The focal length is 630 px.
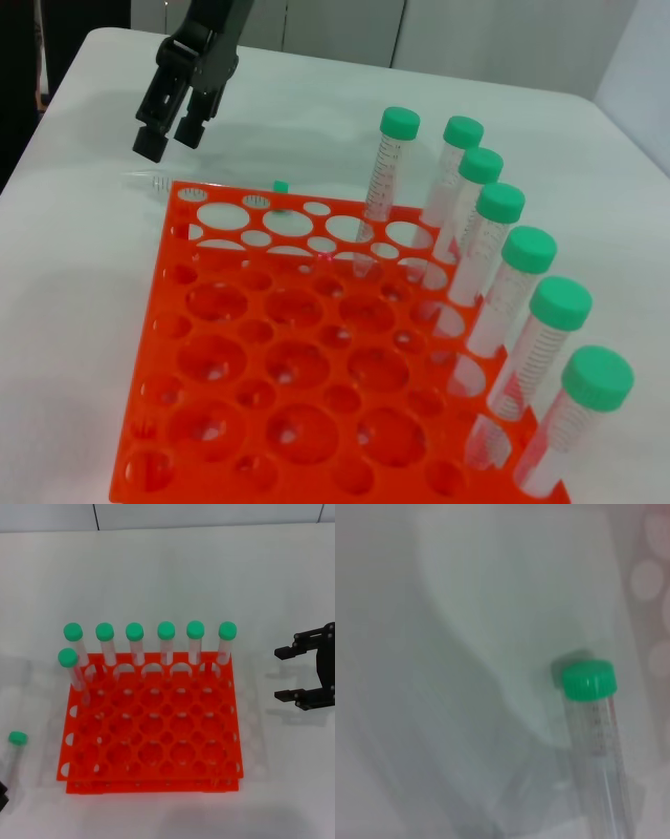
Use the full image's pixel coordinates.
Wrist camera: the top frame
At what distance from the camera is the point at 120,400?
0.320 meters

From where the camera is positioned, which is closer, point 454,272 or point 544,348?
point 544,348

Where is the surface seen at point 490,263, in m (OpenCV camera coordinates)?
(0.076, 0.005, 0.324)

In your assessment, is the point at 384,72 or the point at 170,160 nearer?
the point at 170,160

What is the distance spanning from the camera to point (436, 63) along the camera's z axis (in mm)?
1604

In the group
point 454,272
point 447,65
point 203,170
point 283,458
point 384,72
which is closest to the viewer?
point 283,458

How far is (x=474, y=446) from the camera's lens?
0.282 metres

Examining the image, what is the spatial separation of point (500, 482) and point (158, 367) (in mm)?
146

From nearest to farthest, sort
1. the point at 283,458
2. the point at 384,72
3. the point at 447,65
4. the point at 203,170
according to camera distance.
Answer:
the point at 283,458
the point at 203,170
the point at 384,72
the point at 447,65

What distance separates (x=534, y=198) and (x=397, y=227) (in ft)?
0.787

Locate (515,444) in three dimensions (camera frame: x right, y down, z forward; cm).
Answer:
(7.3, 8.0, 26.9)

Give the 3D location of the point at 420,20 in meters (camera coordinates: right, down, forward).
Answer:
(0.210, -0.618, 1.690)

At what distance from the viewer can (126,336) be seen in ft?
1.160

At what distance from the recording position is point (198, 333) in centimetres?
28.4

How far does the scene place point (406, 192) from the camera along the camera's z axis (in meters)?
0.553

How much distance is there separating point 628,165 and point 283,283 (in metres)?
0.524

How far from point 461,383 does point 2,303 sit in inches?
9.91

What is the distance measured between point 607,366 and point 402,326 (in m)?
0.121

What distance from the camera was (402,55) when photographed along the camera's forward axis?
181.4 centimetres

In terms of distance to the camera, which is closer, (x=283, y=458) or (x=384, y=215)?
(x=283, y=458)

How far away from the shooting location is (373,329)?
32.6 cm

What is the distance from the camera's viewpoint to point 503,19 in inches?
51.43

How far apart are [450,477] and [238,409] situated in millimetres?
89
